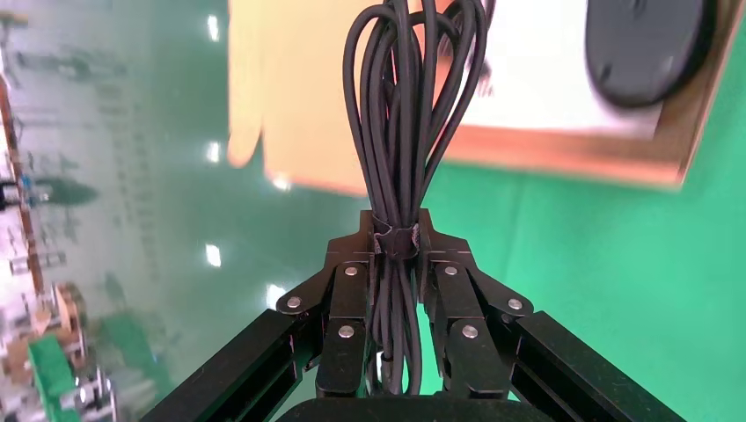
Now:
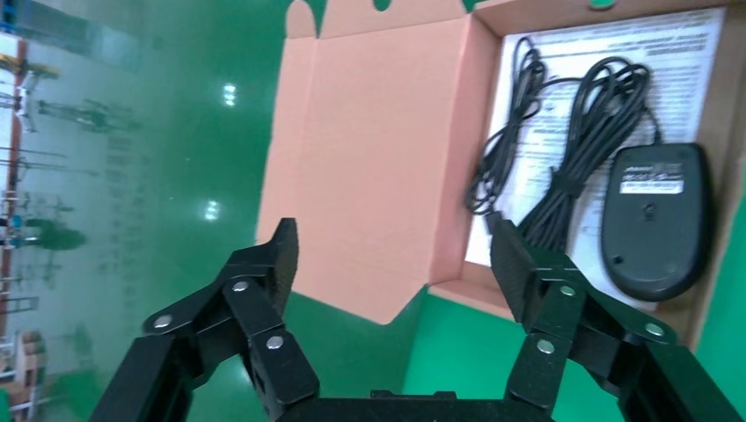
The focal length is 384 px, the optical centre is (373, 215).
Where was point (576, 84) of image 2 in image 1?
out of view
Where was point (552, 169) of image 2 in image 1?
out of view
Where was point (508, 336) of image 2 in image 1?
[499, 194]
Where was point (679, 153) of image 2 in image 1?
out of view
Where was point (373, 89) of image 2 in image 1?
out of view
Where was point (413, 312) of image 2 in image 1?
hidden
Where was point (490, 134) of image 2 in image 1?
out of view
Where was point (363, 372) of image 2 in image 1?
hidden
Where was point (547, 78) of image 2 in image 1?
out of view
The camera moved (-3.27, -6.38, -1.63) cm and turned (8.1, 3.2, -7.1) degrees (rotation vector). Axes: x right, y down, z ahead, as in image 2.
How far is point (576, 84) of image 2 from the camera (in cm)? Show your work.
Same point in image 1: out of view, so can't triangulate
Depth by eye ~ 28.6 cm
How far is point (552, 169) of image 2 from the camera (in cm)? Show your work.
Same point in image 1: out of view, so can't triangulate
Depth by eye ~ 29.2 cm
